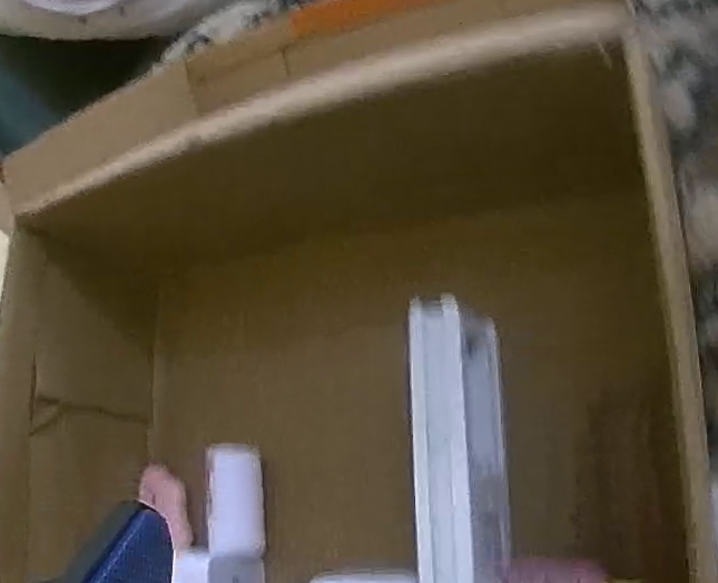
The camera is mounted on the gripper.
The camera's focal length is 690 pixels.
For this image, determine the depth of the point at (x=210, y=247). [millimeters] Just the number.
341
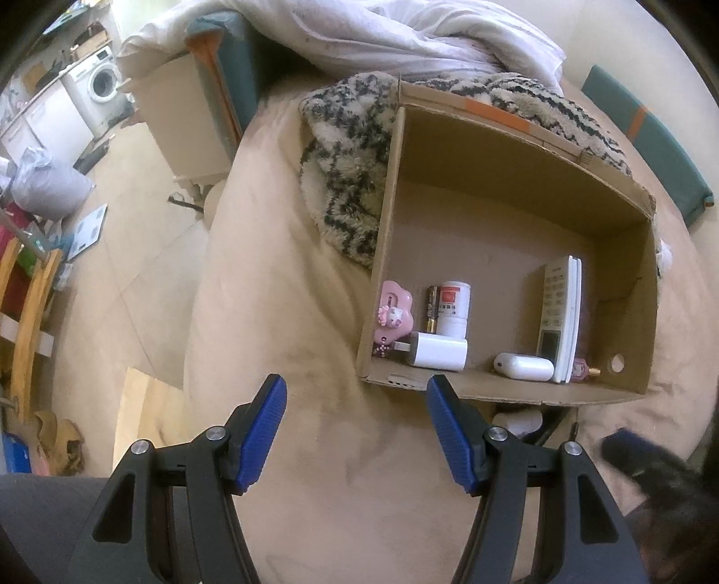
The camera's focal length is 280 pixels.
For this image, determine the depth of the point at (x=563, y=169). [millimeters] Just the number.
162
